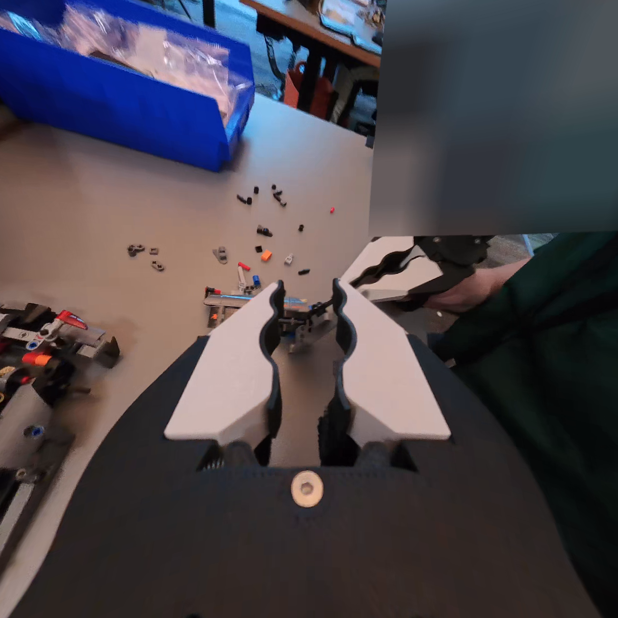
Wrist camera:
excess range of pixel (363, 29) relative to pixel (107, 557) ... 134.5 cm.
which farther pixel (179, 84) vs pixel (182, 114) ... Pixel (179, 84).
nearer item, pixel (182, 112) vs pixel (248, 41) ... Pixel (182, 112).
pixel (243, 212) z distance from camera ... 36.8 cm.
